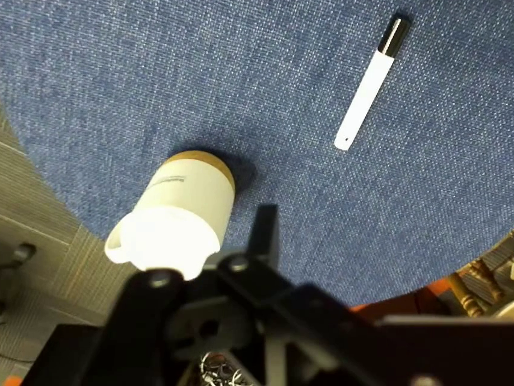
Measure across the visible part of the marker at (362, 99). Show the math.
Real size ≈ 13.9 cm
Endpoints: (338, 148), (403, 17)
Size in the image = √((403 - 338)² + (148 - 17)²) = 146 px
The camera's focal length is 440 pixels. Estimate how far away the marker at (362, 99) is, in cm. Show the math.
Distance from the camera = focal length · real size / size in the image = 440 · 13.9 / 146 = 41.9 cm
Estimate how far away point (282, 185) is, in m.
0.490
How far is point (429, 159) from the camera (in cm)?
47.1
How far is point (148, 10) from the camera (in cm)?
39.4
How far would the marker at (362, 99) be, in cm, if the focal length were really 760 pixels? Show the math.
Distance from the camera = focal length · real size / size in the image = 760 · 13.9 / 146 = 72.4 cm
